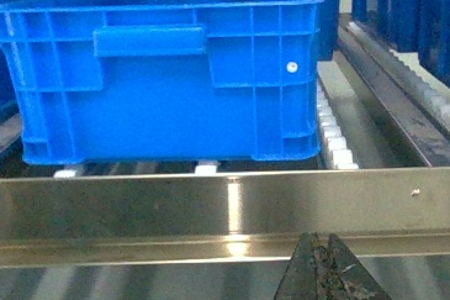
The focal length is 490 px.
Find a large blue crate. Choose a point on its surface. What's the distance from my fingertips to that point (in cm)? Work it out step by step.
Where the fingertips would meet: at (312, 254), depth ≈ 10.1 cm
Large blue crate: at (164, 66), depth ≈ 46.7 cm
Ahead = object depth − fingertip depth = 46.7 − 10.1 = 36.6 cm
Right of the fingertips ≈ -10.8 cm
Down from the fingertips ≈ -9.5 cm
Distance = √(ahead² + right² + down²) = √(36.6² + (-10.8)² + (-9.5)²) = 39.3 cm
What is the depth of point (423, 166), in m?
0.501
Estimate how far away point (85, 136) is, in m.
0.502
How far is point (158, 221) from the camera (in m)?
0.462
